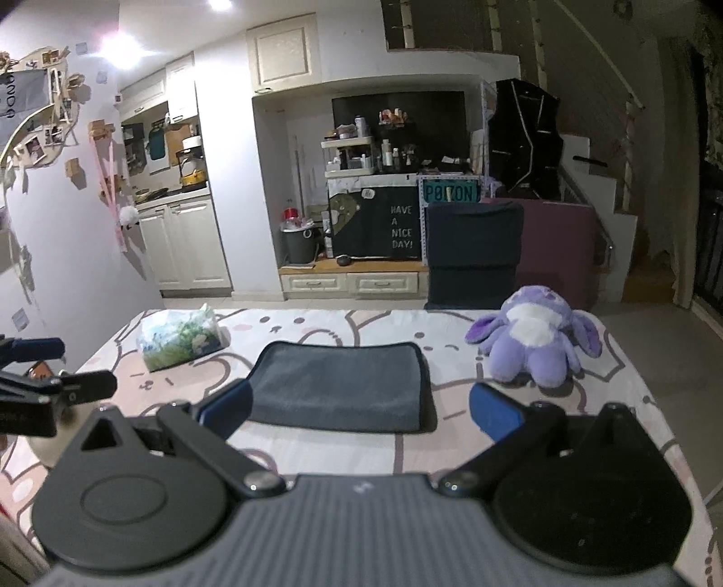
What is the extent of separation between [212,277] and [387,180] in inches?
63.04

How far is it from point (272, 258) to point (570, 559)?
2.48 metres

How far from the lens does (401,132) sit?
2002 mm

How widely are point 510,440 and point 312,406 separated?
1.396 ft

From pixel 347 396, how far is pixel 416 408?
11.3cm

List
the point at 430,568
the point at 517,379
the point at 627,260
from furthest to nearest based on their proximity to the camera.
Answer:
the point at 627,260, the point at 517,379, the point at 430,568

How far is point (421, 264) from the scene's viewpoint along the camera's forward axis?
227.0 centimetres

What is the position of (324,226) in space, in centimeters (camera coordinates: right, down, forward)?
(-27.8, -59.0, 244.8)

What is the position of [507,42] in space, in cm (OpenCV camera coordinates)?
(87.4, -158.6, 140.5)

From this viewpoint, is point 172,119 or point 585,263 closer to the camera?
point 585,263

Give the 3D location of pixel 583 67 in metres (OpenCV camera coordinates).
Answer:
(1.407, -1.520, 1.363)

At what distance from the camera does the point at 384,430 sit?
0.44m

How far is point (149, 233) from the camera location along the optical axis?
96.65 inches

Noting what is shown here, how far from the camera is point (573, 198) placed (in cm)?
178.7

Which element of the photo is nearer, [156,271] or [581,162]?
[581,162]

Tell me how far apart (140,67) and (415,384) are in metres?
2.94

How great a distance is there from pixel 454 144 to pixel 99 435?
2.54 meters

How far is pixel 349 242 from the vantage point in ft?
7.67

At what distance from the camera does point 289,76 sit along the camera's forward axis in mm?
1704

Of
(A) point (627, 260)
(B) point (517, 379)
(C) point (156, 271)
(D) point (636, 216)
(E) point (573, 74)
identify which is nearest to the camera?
(B) point (517, 379)

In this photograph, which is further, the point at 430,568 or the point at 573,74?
the point at 573,74

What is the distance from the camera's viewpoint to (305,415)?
0.46 meters

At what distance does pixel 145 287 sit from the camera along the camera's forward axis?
3.972 feet
